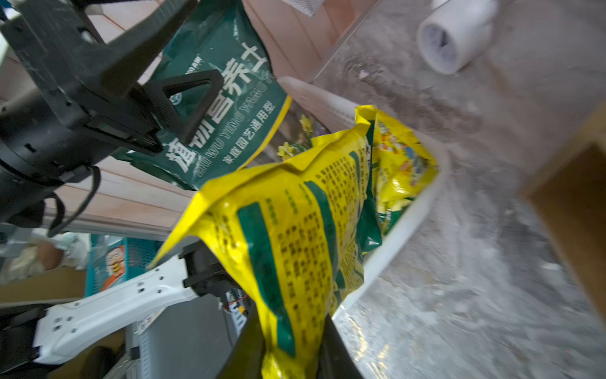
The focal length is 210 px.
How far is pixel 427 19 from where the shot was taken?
312 mm

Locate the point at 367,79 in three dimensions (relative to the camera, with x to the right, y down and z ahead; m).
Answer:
(0.154, -0.208, 0.435)

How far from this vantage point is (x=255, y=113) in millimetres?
246

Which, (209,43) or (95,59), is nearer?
(95,59)

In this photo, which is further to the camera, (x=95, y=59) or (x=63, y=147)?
(x=63, y=147)

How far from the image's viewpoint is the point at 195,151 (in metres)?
0.240

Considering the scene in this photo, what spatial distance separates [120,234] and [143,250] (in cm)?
7.3

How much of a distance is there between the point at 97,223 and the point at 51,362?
351 mm

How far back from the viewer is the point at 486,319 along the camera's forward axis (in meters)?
0.250

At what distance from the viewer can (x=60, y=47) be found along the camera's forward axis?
11.3cm

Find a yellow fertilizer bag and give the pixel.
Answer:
(295, 236)

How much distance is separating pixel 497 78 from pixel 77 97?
1.555 feet

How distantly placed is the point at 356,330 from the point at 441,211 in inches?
8.20

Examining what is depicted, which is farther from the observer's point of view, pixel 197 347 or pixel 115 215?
pixel 115 215

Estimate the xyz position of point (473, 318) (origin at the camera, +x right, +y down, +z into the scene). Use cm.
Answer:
(22.0, 14.8, 25.6)

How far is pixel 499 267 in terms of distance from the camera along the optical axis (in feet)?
0.837

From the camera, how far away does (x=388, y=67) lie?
0.414 meters

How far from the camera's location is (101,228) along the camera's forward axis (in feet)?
1.801
